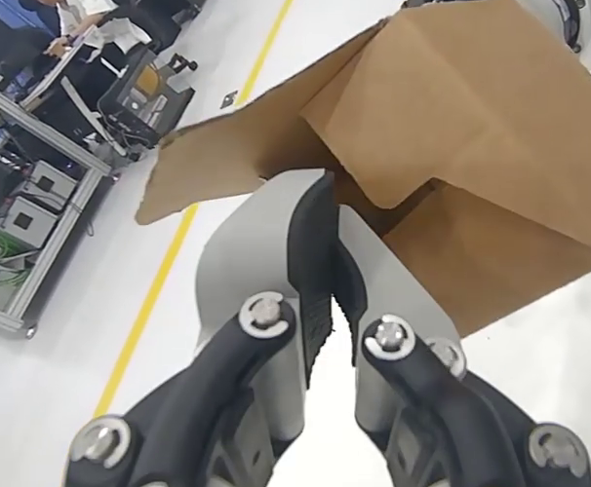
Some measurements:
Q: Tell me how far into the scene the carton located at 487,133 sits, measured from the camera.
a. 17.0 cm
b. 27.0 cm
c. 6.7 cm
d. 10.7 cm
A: d. 10.7 cm
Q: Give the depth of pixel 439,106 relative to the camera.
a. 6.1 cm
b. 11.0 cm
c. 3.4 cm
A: b. 11.0 cm
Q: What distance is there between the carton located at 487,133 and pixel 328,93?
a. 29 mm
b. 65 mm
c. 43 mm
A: c. 43 mm
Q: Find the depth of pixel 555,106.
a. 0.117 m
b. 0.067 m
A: a. 0.117 m
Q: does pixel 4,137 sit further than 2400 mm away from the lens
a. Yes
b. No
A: a. Yes
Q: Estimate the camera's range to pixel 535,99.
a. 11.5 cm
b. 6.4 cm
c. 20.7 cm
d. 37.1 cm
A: a. 11.5 cm
